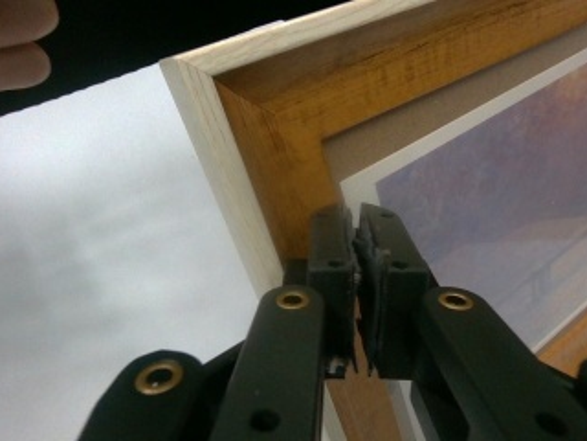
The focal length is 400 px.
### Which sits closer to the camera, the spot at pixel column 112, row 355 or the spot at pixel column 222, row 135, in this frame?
It looks like the spot at pixel column 222, row 135 is nearer.

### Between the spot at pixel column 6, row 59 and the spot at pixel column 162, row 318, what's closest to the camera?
That's the spot at pixel column 6, row 59.

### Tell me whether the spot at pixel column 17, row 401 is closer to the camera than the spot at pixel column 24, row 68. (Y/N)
N

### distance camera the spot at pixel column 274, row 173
It's about 92 mm away.

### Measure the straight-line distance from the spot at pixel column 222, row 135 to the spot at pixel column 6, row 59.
Roughly 106 mm.

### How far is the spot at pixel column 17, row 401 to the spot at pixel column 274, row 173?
I get 233 mm.

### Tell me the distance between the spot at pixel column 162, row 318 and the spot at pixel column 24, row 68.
161 mm or so.

